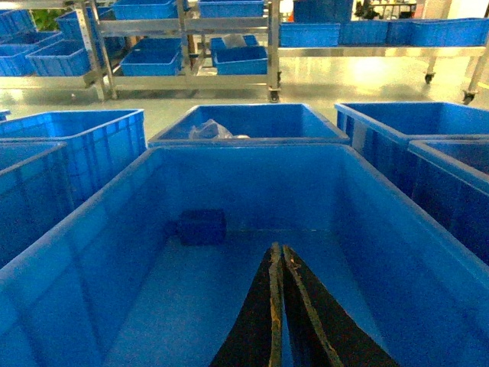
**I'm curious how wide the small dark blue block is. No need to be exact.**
I'd say 76 millimeters.

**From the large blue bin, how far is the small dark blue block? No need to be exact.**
That's roughly 216 millimeters.

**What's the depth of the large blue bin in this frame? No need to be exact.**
Looks like 292 millimeters.

